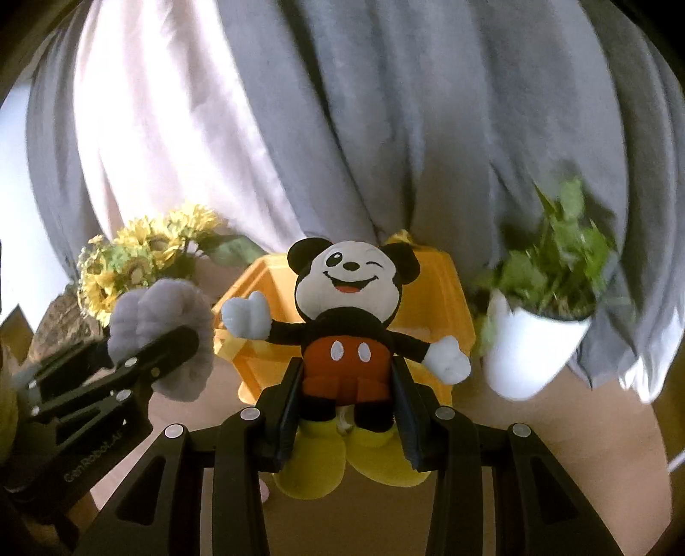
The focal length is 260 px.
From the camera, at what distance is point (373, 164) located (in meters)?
0.319

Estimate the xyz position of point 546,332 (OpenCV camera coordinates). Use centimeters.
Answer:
(19.7, 3.8, 20.4)

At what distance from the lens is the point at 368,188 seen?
34.4 centimetres

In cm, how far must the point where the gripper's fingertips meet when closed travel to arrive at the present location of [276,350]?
13.6

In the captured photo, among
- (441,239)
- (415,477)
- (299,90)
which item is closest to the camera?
(415,477)

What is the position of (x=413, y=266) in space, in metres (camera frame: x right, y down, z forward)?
(0.044, -0.018, 0.167)

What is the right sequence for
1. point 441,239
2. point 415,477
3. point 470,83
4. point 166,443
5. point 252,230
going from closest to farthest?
point 166,443, point 415,477, point 470,83, point 441,239, point 252,230

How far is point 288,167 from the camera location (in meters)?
0.347

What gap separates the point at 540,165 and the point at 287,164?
1.143 ft

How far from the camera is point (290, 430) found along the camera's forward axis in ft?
0.253

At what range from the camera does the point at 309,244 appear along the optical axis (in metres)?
0.180

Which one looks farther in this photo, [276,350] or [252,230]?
[252,230]

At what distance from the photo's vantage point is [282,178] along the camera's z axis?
0.419m

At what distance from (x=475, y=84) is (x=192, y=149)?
0.406 m

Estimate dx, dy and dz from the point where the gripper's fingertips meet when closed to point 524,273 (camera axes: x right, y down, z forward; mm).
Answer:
(156, -55, 66)

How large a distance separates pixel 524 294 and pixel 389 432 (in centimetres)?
19.7

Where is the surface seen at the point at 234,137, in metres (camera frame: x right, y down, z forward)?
(-0.184, -0.256, 0.348)

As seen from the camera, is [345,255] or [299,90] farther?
[299,90]

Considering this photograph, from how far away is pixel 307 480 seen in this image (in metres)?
0.080

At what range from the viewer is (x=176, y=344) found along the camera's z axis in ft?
0.369

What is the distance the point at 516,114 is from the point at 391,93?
168 mm

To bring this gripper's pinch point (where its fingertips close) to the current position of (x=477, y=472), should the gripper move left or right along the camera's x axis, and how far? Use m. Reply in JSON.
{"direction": "right", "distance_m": 0.031}

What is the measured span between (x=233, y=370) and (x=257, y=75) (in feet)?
1.515

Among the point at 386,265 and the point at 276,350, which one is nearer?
the point at 386,265

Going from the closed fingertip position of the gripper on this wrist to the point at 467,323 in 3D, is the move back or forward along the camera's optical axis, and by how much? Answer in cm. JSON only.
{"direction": "forward", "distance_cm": 10.0}

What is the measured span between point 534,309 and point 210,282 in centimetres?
53.8

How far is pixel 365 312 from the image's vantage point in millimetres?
121
